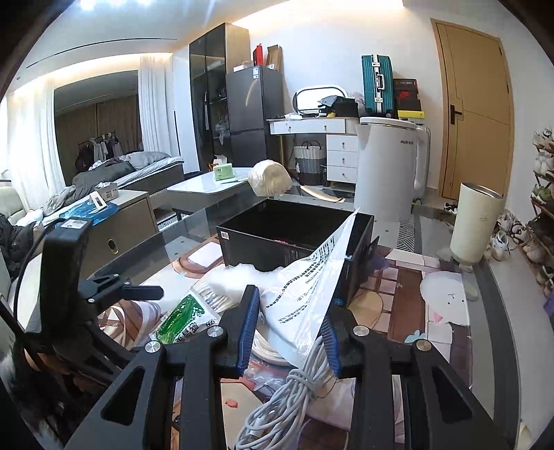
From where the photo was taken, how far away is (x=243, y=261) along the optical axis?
0.874 feet

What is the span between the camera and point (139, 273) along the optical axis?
0.998 ft

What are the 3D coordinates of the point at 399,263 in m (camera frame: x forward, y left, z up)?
(0.295, -0.172, -0.037)

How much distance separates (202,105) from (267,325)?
10.768 ft

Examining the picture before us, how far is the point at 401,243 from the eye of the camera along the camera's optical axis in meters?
0.350

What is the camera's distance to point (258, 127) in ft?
6.976

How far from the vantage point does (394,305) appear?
0.224 metres

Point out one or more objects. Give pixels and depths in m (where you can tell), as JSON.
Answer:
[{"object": "white medicine packet", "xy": [308, 287], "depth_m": 0.111}, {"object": "cream cylinder", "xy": [478, 222]}]

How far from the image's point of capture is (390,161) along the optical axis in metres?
0.378

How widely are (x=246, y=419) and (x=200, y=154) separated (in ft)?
10.982

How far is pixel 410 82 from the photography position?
130.9cm

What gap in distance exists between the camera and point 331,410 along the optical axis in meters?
0.129

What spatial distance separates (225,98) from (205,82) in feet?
1.696

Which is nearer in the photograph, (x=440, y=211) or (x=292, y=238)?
(x=292, y=238)

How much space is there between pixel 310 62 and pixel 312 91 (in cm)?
42.2

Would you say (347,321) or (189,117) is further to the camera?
(189,117)

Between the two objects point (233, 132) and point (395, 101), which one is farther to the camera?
point (233, 132)

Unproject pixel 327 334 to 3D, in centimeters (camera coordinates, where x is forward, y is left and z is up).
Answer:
(8.5, -1.7, -4.1)
